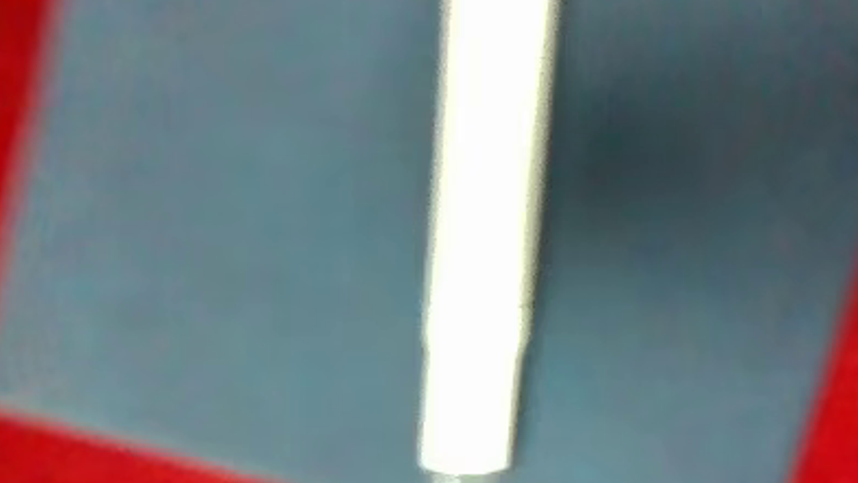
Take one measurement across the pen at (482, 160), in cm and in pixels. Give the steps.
True size ≈ 2.1 cm
Opposite edges: (432, 157), (544, 164)
Size in the image = √((544 − 432)² + (164 − 157)²) = 112 px
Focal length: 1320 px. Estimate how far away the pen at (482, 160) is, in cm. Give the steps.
Distance = focal length × true size / size in the image = 1320 × 2.1 / 112 = 24.8 cm
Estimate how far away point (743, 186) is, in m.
0.25
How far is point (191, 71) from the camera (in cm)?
24.7
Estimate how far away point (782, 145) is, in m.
0.25
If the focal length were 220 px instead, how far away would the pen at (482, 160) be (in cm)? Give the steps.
Distance = focal length × true size / size in the image = 220 × 2.1 / 112 = 4.1 cm
